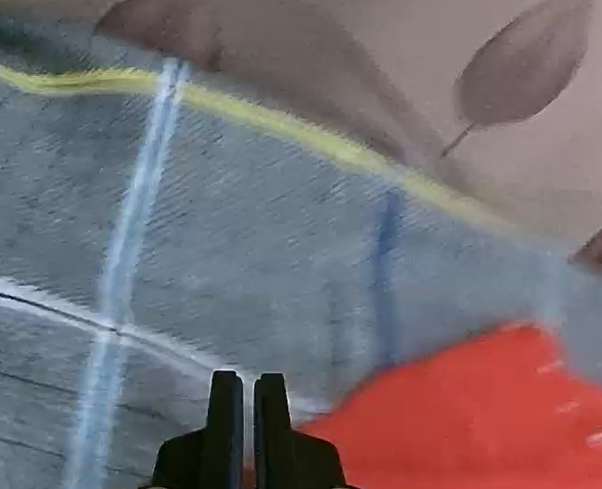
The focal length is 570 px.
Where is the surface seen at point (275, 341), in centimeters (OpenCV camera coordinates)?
(-0.8, 3.2, 18.9)

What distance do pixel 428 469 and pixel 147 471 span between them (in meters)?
0.092

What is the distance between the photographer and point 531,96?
242 mm

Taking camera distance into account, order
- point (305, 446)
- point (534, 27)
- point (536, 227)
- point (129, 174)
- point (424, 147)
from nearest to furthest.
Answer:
point (305, 446), point (129, 174), point (534, 27), point (424, 147), point (536, 227)

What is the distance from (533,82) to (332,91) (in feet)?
0.304

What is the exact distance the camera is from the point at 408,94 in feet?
0.784

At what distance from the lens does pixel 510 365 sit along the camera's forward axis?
22.5 centimetres

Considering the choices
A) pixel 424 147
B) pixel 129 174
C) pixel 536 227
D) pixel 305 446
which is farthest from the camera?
pixel 536 227

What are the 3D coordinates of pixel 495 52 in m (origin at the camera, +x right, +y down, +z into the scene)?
(0.084, -0.080, 0.224)

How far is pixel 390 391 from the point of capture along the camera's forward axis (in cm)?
19.6

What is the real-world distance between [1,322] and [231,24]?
138mm

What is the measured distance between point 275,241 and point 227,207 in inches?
0.84

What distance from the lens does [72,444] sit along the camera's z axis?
13.2cm

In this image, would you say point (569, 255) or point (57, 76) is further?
point (569, 255)

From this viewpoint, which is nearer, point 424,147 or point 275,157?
point 275,157

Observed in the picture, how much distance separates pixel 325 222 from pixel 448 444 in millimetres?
95

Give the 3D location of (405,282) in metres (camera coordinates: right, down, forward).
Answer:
(0.043, 0.015, 0.230)

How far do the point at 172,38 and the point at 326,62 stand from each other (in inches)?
2.47

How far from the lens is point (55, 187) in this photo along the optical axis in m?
0.181

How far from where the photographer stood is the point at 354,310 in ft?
0.698

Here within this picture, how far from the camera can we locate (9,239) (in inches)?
6.29

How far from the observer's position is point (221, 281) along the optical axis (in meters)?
0.190

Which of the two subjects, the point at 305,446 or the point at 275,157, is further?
the point at 275,157
